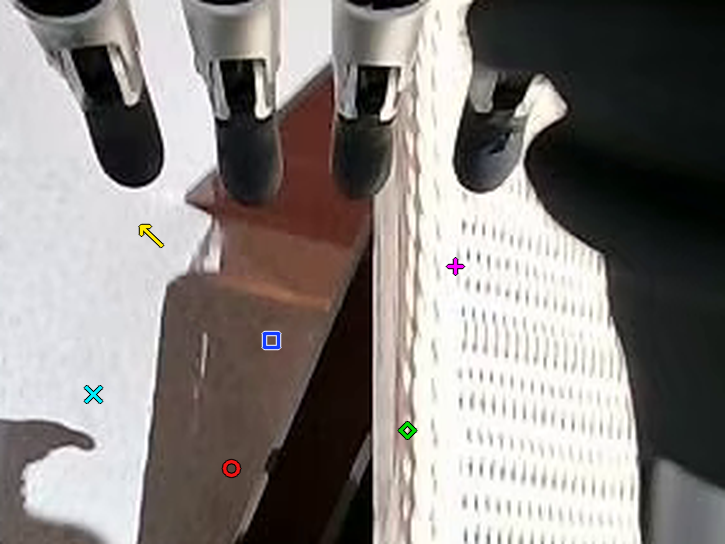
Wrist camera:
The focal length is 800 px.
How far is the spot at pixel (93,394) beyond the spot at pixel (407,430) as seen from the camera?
Depth difference is 0.345 m.
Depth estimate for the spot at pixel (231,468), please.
0.631 m from the camera.
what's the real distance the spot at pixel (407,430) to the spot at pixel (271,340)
Around 0.463 m, point to point.
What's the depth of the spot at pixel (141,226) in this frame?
The camera is 0.681 m from the spot at pixel (141,226).
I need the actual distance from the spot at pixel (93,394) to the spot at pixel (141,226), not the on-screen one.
Approximately 0.159 m.
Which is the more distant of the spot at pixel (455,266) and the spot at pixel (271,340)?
The farther one is the spot at pixel (271,340).
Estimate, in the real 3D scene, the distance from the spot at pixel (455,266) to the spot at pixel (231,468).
Around 0.376 m.
